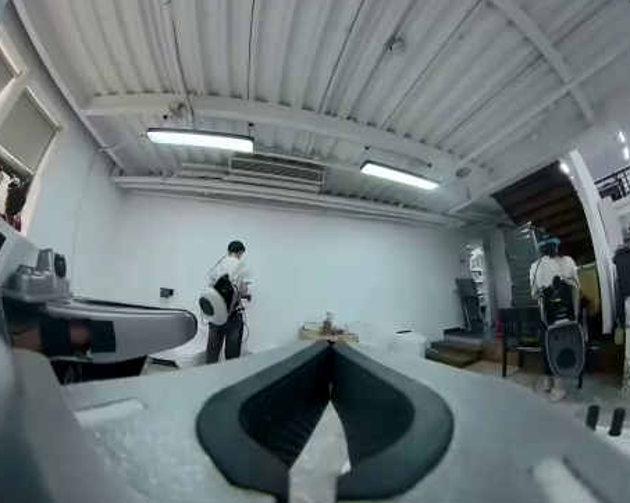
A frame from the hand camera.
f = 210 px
Find the distance between the point at column 214, row 171 and the camera.
[1] 9 feet [2] 3 feet [3] 1 foot [4] 5 feet
Answer: 1
Find the distance between the point at column 323, row 177 and the camera.
[1] 5 feet [2] 9 feet
Answer: 2
Find the distance between the point at column 442, row 125 and the camera.
[1] 65 feet [2] 30 feet [3] 14 feet [4] 6 feet
Answer: 4
Find the distance between the point at column 477, row 157 and the camera.
[1] 2 feet [2] 4 feet [3] 8 feet
Answer: 3
Find the distance between the point at column 394, row 309 and the camera.
[1] 53 feet [2] 19 feet [3] 31 feet [4] 11 feet
Answer: 4
Find the distance between the point at column 423, row 266 and the camera.
[1] 12 feet [2] 8 feet [3] 6 feet
Answer: 1
